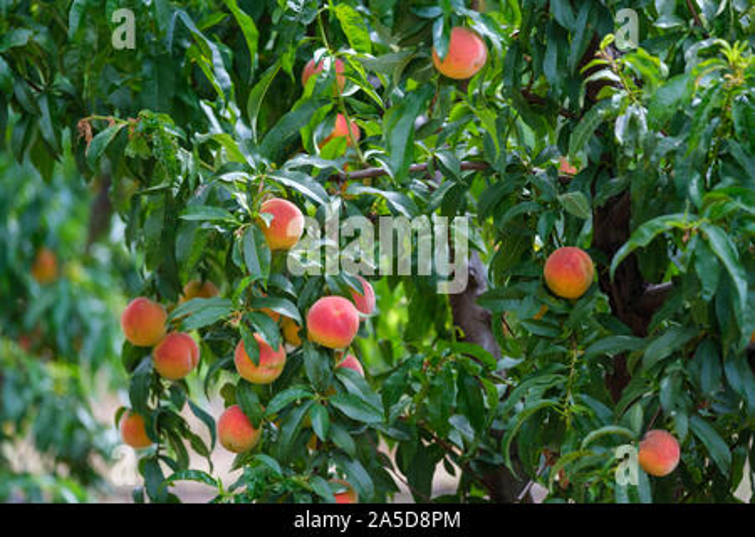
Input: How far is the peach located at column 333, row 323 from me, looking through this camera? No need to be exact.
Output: The camera is 207 cm from the peach located at column 333, row 323.
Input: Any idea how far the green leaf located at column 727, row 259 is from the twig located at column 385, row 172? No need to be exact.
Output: Approximately 61 cm.
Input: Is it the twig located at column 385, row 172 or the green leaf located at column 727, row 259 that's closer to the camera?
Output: I'd say the green leaf.
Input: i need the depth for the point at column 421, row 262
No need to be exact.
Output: Estimated at 224 cm.
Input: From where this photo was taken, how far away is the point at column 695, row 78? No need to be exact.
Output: Roughly 187 cm.
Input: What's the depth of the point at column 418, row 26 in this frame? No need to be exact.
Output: I'd estimate 198 cm.
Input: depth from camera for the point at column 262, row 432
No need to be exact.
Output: It's roughly 225 cm from the lens.
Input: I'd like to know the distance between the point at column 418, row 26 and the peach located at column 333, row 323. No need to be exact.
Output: Somewhere around 42 cm.
